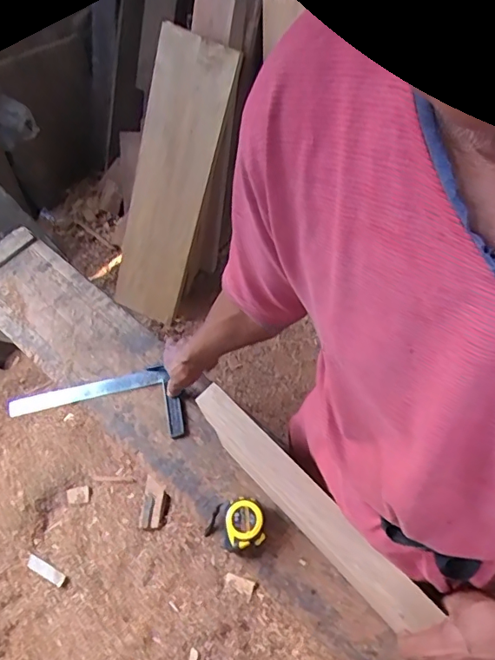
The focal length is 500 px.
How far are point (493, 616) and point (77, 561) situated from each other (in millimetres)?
732

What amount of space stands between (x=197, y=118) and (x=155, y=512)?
2.700 feet

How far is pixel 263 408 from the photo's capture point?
1.424 m

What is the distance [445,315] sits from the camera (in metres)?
0.255

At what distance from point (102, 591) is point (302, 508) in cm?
51.6

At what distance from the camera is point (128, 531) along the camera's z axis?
3.047 ft

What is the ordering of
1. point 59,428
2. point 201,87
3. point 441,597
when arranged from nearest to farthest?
1. point 441,597
2. point 201,87
3. point 59,428

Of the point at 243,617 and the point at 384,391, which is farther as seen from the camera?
the point at 243,617

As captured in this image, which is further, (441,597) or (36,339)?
(36,339)

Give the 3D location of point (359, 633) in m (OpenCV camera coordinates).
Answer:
(0.153, 0.412, 0.673)

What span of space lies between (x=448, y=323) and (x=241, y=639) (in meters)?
0.734

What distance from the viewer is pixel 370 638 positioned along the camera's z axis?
2.194ft

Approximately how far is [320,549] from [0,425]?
91.6 cm

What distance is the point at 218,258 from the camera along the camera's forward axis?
155.9 cm

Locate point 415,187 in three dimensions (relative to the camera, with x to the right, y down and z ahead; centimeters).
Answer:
(8.0, -6.8, 23.5)

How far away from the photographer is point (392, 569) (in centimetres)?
52.4

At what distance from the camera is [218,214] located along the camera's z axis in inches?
57.60

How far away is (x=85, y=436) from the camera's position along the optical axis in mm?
1115

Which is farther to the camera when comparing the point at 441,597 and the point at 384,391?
the point at 441,597

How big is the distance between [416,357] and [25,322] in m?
0.790

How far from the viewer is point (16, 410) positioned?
33.80 inches

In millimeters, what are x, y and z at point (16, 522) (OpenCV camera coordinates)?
(-460, 384, 989)

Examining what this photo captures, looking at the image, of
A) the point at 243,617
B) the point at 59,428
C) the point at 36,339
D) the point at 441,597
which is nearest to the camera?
the point at 441,597
